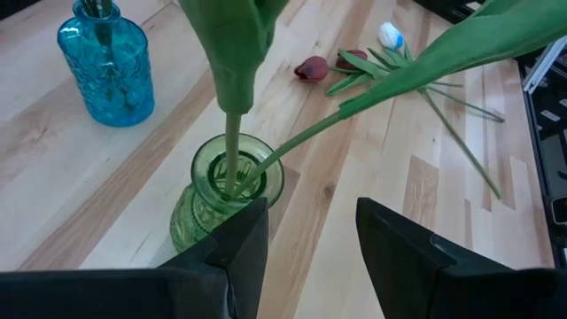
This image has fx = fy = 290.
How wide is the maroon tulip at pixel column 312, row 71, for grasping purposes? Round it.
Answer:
4 centimeters
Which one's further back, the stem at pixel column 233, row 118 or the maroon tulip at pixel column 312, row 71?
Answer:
the maroon tulip
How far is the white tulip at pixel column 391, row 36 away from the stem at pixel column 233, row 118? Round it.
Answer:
49 centimeters
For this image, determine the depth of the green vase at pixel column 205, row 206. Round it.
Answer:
15 centimeters
